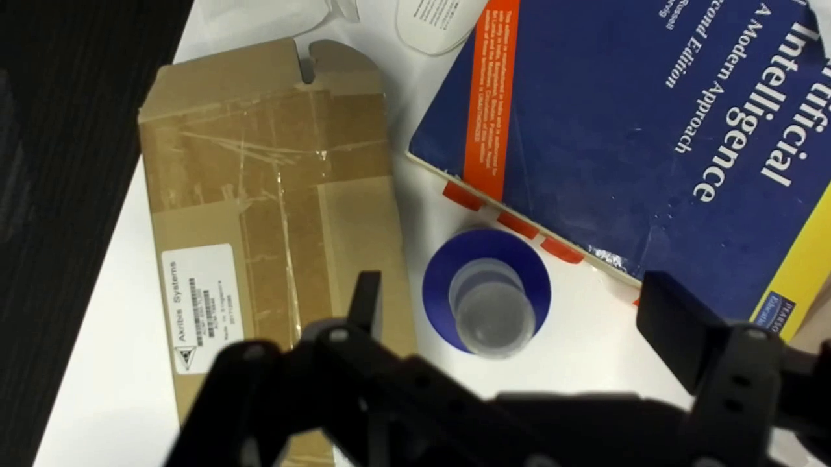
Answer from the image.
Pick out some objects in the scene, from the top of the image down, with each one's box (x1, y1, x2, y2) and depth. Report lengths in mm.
blue textbook: [410, 0, 831, 340], 271 mm
brown cardboard box: [139, 39, 415, 420], 275 mm

